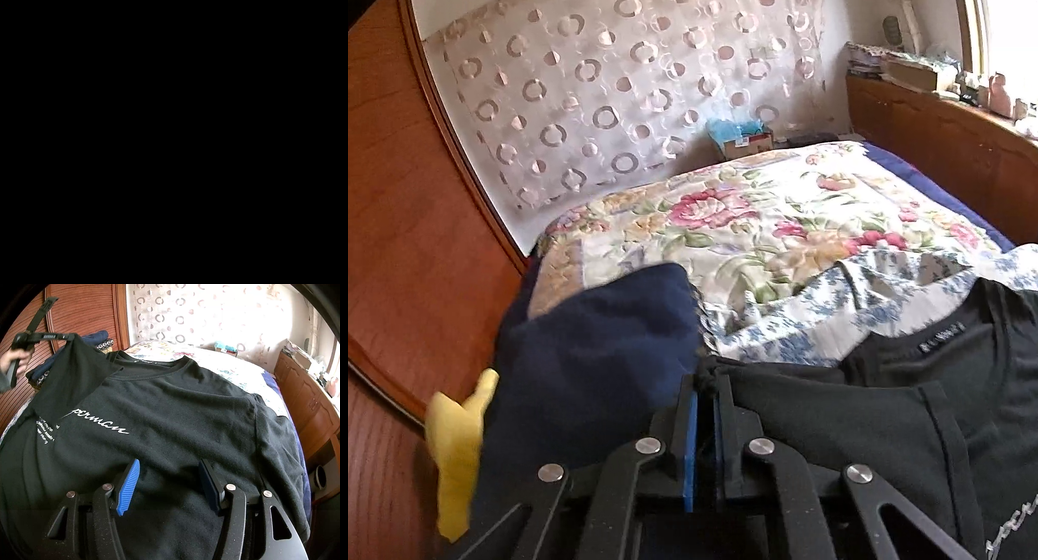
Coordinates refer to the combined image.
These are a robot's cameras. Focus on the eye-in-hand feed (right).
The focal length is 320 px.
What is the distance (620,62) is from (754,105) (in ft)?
2.657

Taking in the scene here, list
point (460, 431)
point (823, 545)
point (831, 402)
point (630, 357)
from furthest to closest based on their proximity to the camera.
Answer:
point (460, 431) → point (630, 357) → point (831, 402) → point (823, 545)

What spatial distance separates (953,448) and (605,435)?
7.49 inches

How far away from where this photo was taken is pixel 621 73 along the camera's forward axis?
141.6cm

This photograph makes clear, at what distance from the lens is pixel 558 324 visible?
211 millimetres

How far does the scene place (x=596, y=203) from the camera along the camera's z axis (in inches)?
45.89

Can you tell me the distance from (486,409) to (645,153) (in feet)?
5.778

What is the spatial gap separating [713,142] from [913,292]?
1702 mm

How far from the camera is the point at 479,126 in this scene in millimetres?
1362

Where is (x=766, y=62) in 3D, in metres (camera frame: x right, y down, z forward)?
(0.412, -1.294, 1.502)

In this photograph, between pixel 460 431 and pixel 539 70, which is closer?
pixel 460 431

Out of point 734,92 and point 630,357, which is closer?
point 630,357

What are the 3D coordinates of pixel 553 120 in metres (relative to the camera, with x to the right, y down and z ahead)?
(-0.776, -0.904, 1.483)

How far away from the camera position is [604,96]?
4.837 feet

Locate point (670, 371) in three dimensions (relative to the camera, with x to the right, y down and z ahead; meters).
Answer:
(-0.012, 0.048, 0.161)

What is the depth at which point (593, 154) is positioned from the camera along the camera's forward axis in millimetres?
1663

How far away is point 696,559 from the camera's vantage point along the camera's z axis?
0.274 feet

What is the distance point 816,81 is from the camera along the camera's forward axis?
1.598 meters

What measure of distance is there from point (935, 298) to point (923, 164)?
1.628 meters

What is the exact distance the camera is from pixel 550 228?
43.37 inches

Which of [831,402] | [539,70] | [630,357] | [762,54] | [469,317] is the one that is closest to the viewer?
[831,402]

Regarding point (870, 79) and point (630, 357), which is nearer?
point (630, 357)

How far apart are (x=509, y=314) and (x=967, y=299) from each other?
0.980m
